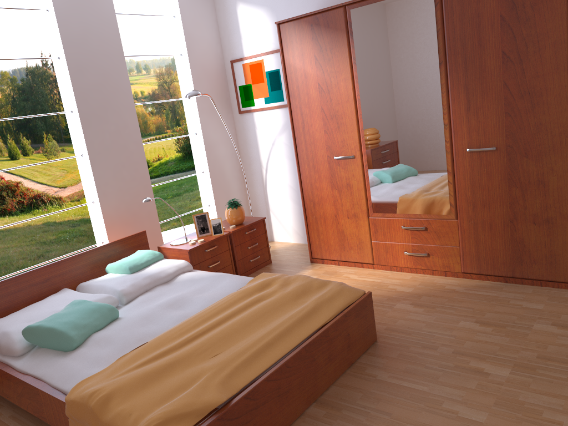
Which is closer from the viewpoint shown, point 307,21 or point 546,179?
point 546,179

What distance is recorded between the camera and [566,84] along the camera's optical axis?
2.77 m

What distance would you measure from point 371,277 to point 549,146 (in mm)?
1511

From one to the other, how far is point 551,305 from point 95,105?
136 inches

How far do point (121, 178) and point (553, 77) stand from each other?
3138 millimetres

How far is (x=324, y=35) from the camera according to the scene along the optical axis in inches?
142

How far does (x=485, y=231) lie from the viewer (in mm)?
3269

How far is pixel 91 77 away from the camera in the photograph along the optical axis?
378 cm

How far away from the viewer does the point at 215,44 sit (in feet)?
15.7

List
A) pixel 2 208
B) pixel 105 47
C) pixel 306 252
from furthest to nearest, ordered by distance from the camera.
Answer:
pixel 2 208, pixel 306 252, pixel 105 47

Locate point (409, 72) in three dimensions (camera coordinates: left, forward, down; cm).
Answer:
(-84, 330, -94)

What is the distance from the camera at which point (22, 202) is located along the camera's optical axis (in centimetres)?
539

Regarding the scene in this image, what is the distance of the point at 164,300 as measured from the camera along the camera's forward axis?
9.82ft

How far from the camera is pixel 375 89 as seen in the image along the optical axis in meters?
3.48

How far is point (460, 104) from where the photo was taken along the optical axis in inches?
124

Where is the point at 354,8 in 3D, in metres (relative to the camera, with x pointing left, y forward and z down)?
(-0.49, 3.42, -1.42)

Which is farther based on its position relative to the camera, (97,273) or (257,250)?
(257,250)

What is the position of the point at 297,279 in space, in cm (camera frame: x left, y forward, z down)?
(-8, 296, 40)

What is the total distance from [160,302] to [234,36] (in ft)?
9.34

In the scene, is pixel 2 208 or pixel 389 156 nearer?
pixel 389 156

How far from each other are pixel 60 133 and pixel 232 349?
438 cm

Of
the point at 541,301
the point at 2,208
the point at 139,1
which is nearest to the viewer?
the point at 541,301

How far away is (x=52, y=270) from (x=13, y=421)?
1.06 meters
